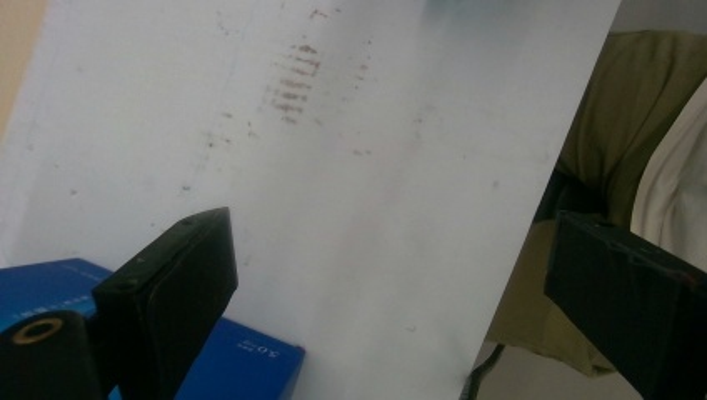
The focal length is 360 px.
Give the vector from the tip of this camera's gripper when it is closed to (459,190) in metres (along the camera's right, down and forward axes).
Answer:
(0.084, -0.016, 0.207)

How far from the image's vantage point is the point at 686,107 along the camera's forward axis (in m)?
0.385

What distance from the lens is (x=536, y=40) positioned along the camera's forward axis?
31.2cm

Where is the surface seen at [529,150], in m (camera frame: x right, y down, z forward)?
(0.153, -0.043, 0.314)

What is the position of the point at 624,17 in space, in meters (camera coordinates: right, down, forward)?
(0.721, -0.489, 0.958)

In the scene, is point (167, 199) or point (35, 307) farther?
point (167, 199)

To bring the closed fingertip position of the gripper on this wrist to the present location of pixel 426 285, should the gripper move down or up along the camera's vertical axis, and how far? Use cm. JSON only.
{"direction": "down", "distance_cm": 6.9}

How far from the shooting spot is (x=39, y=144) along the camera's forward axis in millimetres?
358

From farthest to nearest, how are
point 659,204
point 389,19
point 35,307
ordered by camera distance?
point 659,204
point 389,19
point 35,307

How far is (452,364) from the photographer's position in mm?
323

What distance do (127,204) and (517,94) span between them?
377 mm

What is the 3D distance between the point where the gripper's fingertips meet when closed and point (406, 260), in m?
0.220

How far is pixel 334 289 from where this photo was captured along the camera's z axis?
33.2 cm

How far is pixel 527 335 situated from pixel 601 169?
0.228 metres

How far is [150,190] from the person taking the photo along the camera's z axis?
1.141 ft

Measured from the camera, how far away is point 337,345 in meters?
0.332

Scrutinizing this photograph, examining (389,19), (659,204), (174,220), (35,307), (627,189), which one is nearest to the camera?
(35,307)

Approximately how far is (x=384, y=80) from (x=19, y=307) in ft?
1.074

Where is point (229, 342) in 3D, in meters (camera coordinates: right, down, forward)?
(-0.107, 0.122, 0.311)

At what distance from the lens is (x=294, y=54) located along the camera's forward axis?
13.08 inches

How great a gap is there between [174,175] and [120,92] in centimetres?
9.8

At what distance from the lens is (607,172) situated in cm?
44.5

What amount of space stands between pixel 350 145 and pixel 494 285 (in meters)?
0.178

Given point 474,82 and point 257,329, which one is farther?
point 257,329

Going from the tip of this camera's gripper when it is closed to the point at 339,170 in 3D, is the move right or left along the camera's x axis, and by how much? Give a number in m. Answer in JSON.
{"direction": "left", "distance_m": 0.023}

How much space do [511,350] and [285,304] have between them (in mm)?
792

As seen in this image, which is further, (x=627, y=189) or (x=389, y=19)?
(x=627, y=189)
